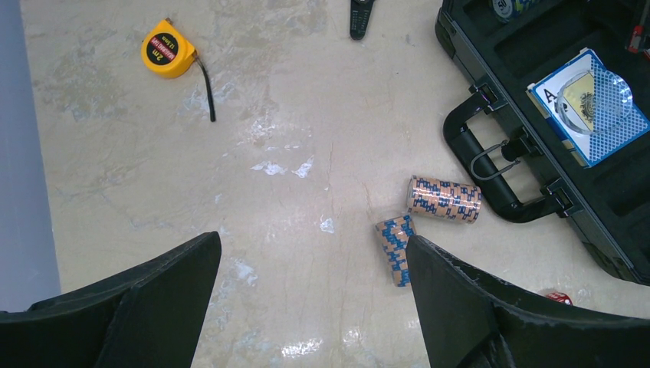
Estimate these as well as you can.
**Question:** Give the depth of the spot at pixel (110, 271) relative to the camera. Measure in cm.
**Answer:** Close to 39.7 cm.

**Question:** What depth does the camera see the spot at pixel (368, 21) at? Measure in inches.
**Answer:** 15.3 in or so.

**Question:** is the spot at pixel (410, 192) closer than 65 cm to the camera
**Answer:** yes

